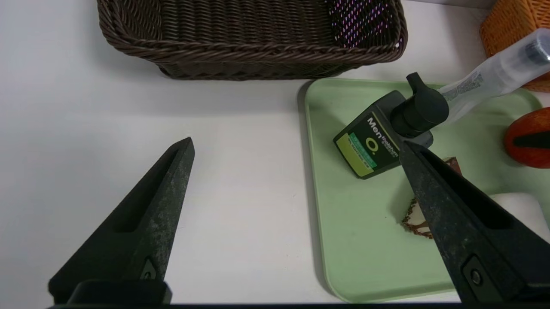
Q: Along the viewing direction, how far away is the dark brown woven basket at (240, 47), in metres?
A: 0.250
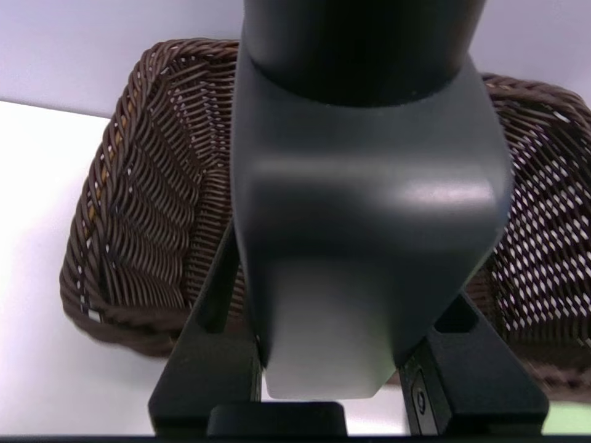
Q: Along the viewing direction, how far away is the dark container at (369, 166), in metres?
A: 0.070
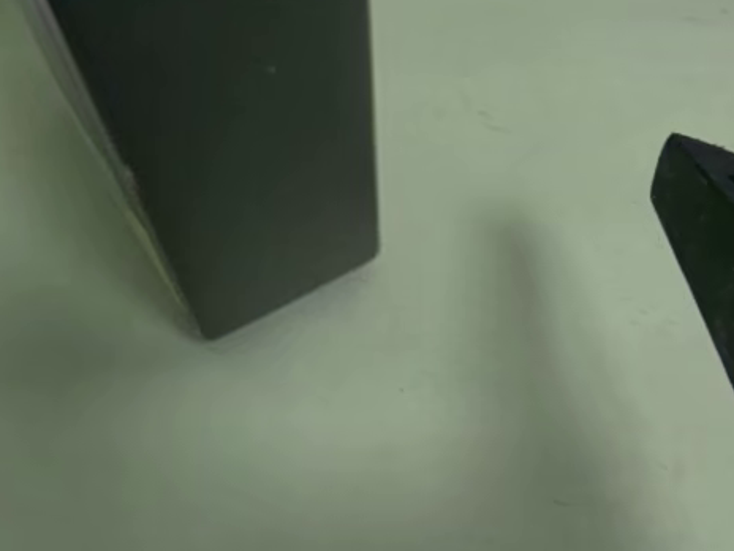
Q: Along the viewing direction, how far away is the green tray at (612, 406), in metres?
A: 0.164
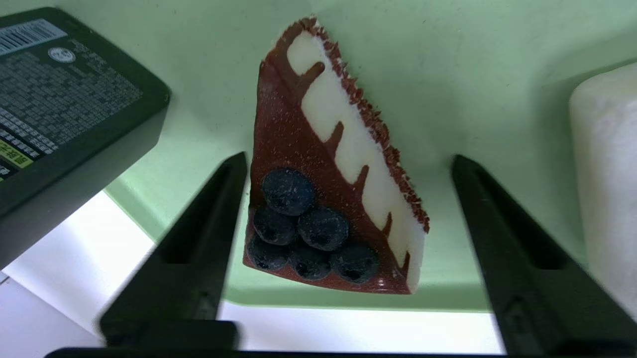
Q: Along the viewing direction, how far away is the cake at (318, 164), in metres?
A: 0.089
